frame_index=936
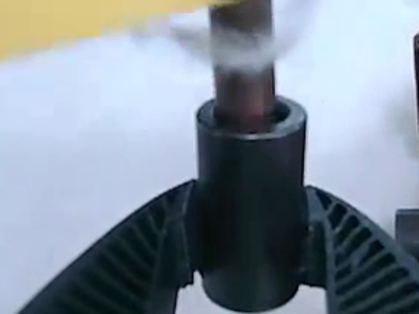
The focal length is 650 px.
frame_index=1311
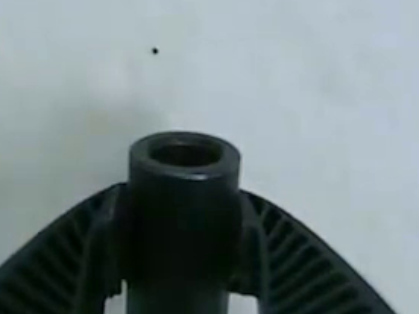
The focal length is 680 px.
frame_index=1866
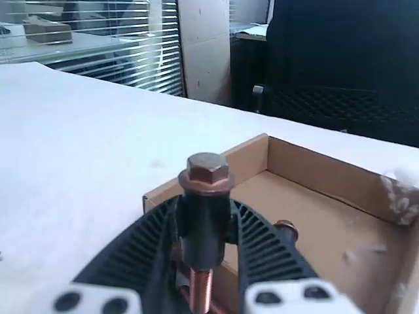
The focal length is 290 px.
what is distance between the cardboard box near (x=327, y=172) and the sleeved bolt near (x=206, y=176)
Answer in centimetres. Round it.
19 centimetres
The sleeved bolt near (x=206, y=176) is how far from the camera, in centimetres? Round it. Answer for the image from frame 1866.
11 centimetres
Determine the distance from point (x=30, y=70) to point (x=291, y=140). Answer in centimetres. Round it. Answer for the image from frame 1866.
53 centimetres
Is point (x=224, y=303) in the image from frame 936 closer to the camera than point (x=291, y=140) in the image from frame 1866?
yep
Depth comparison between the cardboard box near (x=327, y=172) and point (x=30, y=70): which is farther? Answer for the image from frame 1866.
point (x=30, y=70)
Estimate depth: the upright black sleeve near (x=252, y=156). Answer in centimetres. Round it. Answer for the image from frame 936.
11 centimetres
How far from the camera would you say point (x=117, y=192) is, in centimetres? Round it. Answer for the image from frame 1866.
27 centimetres
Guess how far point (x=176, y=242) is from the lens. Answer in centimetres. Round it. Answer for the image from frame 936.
11 centimetres
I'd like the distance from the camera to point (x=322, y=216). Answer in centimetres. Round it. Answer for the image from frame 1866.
25 centimetres
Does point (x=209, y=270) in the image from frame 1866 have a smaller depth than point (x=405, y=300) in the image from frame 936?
nope
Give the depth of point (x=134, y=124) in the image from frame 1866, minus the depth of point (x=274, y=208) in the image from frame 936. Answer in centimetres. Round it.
29 centimetres
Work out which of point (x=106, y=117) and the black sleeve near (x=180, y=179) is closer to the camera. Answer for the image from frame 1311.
the black sleeve near (x=180, y=179)
